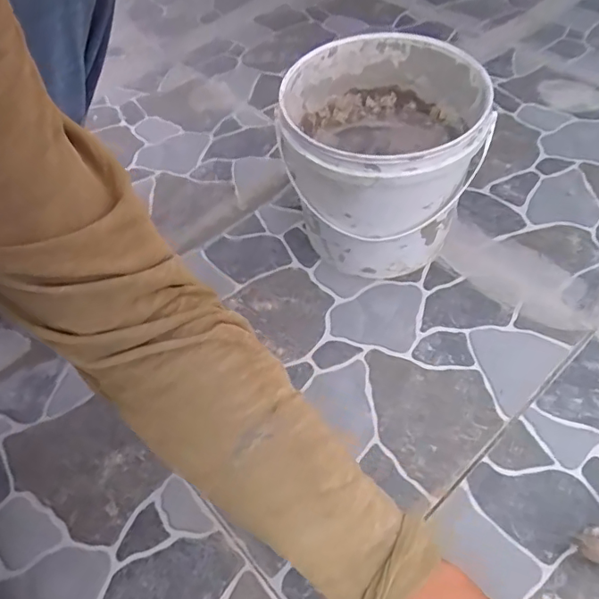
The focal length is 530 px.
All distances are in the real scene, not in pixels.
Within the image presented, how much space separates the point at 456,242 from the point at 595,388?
0.710ft

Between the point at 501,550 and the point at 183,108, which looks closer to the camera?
the point at 501,550

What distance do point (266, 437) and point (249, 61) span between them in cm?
78.0

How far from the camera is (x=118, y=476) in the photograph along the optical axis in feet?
1.614

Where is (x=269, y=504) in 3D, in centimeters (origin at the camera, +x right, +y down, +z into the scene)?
(-1.8, 11.9, 30.7)

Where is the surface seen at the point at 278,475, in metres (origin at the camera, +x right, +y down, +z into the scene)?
(-0.012, 0.102, 0.307)

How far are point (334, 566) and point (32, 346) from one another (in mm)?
449

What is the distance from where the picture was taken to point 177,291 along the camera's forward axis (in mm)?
318

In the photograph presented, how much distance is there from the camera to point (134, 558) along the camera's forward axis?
17.72 inches

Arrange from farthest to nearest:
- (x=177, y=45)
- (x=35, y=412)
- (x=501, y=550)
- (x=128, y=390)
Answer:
(x=177, y=45) > (x=35, y=412) > (x=501, y=550) > (x=128, y=390)

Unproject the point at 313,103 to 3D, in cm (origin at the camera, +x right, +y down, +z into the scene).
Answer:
(1.6, -21.5, 57.9)

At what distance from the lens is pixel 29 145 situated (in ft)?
0.747

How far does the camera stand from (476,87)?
51.0cm

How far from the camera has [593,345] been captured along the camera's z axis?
1.750ft

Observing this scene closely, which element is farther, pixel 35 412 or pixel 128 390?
pixel 35 412

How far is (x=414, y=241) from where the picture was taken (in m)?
0.550

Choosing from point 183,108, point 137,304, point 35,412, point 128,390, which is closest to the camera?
point 137,304

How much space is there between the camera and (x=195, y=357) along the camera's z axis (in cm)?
31.1

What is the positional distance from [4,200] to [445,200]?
0.401m

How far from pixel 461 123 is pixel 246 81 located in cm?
43.3

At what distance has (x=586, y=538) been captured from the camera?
39.7 centimetres

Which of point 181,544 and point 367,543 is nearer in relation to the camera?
point 367,543

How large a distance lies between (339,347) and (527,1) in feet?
2.470
